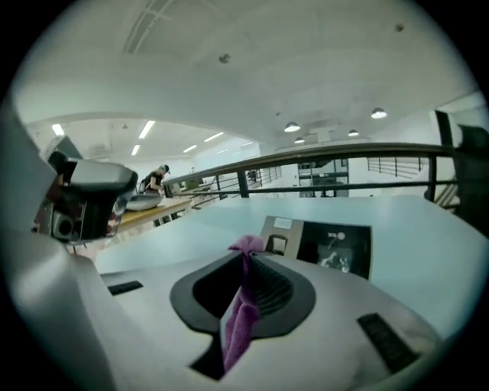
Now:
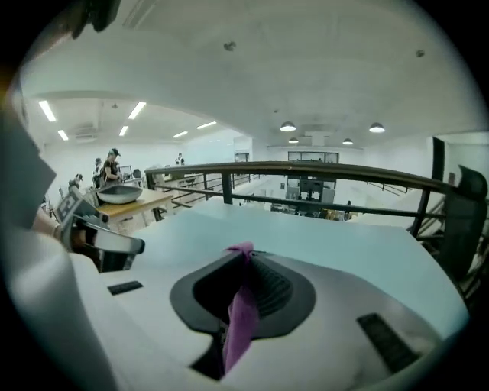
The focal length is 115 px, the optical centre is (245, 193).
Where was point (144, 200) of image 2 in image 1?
[164, 206]
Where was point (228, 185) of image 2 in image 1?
[244, 182]
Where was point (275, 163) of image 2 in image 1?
[283, 154]
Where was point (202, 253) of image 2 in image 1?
[227, 232]
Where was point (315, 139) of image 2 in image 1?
[320, 135]
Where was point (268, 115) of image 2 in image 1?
[271, 119]
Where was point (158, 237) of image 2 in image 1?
[184, 227]
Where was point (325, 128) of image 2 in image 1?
[329, 123]
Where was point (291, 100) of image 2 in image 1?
[291, 101]
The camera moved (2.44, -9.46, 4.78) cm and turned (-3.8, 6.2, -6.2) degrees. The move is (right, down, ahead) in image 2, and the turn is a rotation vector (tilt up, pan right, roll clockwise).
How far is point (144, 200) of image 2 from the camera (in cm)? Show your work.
In image 1: (164, 206)
Lens distortion: too large to triangulate
Depth ≈ 87.5 cm
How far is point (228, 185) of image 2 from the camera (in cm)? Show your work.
In image 1: (244, 182)
Lens distortion: small
With the camera's turn undone = (244, 182) rotated by (3.8, -6.2, 6.2) degrees = (233, 173)
Disparity in y = 173 − 185 = -12 px
Pixels from centre = 173 − 193 = -20 px
Depth = (focal length × move down − pixels from centre × move ahead) / disparity = (115 × (-9.46) − (-20) × 4.78) / (-12) = (-1087.9 − (-95.6)) / (-12) = -992.3 / (-12) = 82.7 cm
